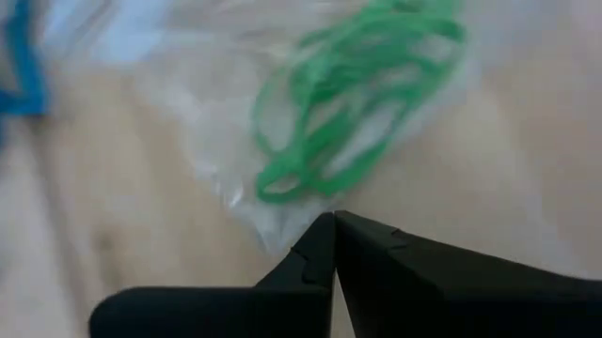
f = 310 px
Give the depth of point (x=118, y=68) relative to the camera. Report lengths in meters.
0.126
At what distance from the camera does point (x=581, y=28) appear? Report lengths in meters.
0.110
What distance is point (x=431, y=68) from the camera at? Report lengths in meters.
0.118
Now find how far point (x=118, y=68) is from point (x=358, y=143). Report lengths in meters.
0.104
